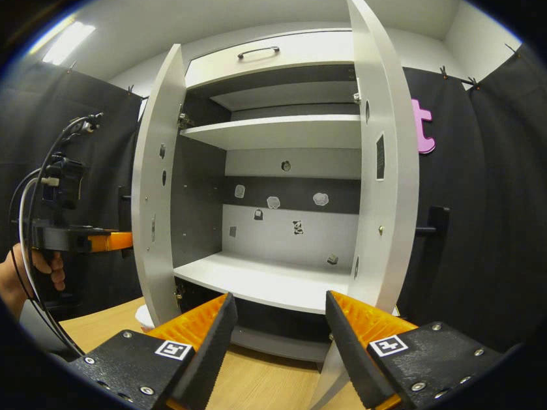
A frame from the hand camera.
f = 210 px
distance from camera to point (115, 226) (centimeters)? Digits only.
79.2
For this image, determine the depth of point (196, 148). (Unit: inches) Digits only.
23.0
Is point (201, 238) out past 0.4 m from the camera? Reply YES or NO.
YES.
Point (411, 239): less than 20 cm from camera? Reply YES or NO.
YES.
